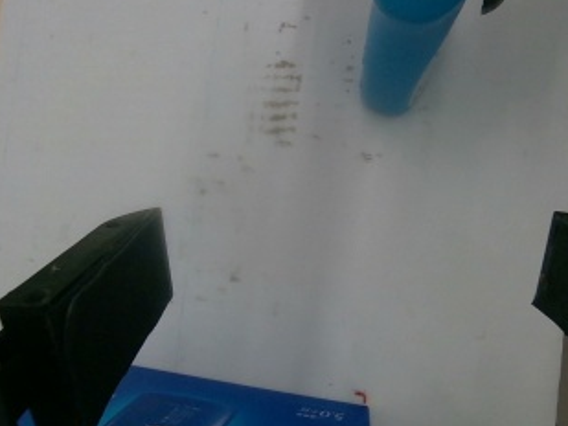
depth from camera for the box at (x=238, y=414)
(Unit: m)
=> ~0.270 metres.
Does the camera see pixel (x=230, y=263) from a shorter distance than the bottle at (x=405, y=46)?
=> No.
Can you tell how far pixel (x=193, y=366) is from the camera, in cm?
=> ~32.6 centimetres.
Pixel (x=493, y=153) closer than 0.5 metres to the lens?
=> Yes.
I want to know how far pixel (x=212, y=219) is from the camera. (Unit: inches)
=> ~13.1 inches.
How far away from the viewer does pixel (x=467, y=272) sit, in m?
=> ~0.298 metres.
